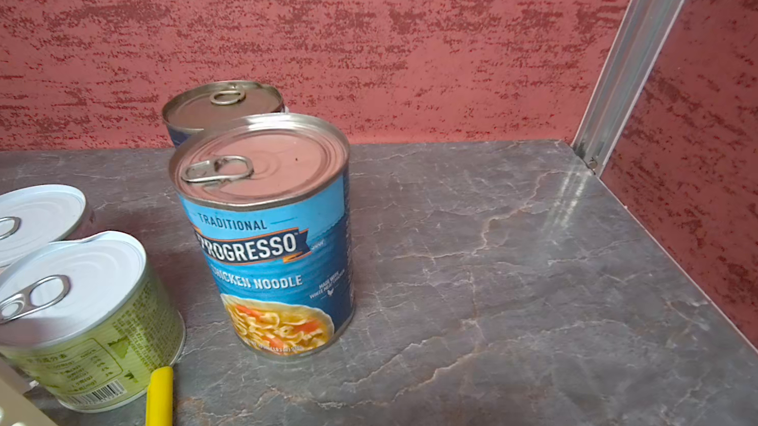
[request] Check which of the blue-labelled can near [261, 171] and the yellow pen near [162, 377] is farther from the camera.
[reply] the yellow pen
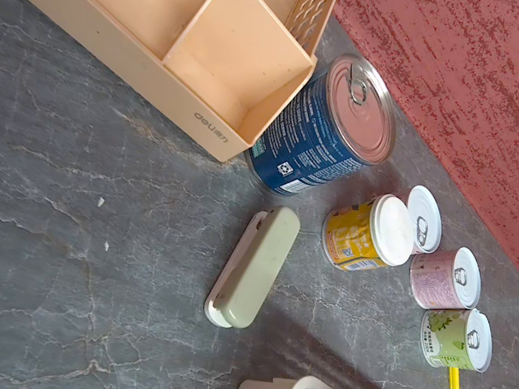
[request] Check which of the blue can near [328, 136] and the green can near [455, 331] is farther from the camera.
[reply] the green can
